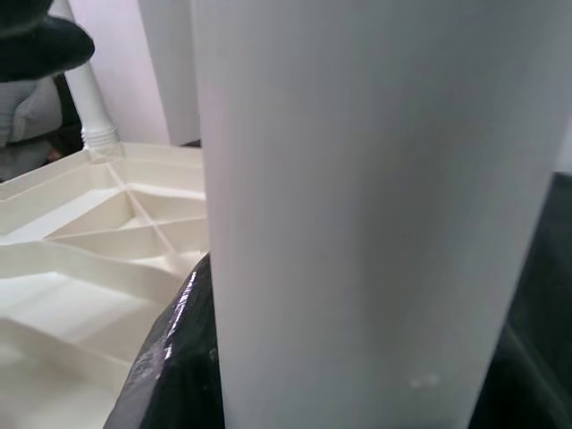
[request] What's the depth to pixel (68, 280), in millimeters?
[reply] 275 mm.
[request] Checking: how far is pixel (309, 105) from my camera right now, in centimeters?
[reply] 4.7 cm.
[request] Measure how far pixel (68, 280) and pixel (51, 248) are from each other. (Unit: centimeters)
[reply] 3.7 cm.
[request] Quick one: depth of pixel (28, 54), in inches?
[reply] 5.6 in.
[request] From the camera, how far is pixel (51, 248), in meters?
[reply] 0.292 m.
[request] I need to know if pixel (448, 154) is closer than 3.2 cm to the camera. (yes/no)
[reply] No.
